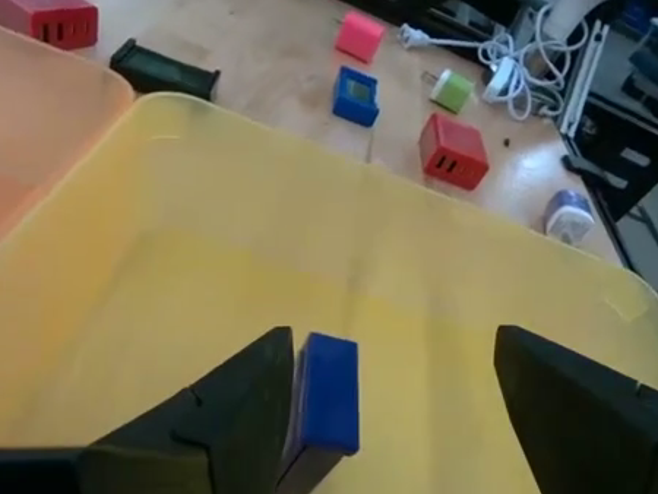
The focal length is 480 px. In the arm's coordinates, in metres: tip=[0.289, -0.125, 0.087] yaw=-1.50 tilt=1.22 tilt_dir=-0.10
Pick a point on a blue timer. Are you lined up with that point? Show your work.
Blue timer: at (325, 396)
Going straight down, the gripper lands at: (345, 399)
Error right in the picture ≈ -0.005 m
Error up in the picture ≈ -0.001 m
Picture right, in the arm's axes = (cos(yaw), sin(yaw)) = (cos(-1.50), sin(-1.50)) = (0.071, -0.997)
Picture up, in the arm's axes = (-sin(yaw), cos(yaw)) = (0.997, 0.071)
Move = error right × picture right + error up × picture up = -0.005 × (0.071, -0.997) + (-0.001) × (0.997, 0.071) = (-0.001, 0.005) m
New position = tip + move = (0.289, -0.125) + (-0.001, 0.005) = (0.288, -0.120) m
Distance to move = √((-0.001)² + 0.005²) = 0.005 m
Lined up (within 0.02 m)? 0.005 < 0.02, so yes
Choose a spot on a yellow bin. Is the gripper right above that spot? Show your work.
Yellow bin: at (464, 307)
Going straight down, the gripper lands at: (345, 399)
Error right in the picture ≈ 0.091 m
Error up in the picture ≈ 0.104 m
Picture right, in the arm's axes = (cos(yaw), sin(yaw)) = (cos(-1.50), sin(-1.50)) = (0.071, -0.997)
Picture up, in the arm's axes = (-sin(yaw), cos(yaw)) = (0.997, 0.071)
Move = error right × picture right + error up × picture up = 0.091 × (0.071, -0.997) + 0.104 × (0.997, 0.071) = (0.110, -0.083) m
New position = tip + move = (0.289, -0.125) + (0.110, -0.083) = (0.399, -0.208) m
Distance to move = √(0.110² + (-0.083)²) = 0.138 m
Lined up (within 0.02 m)? 0.138 ≥ 0.02, so no
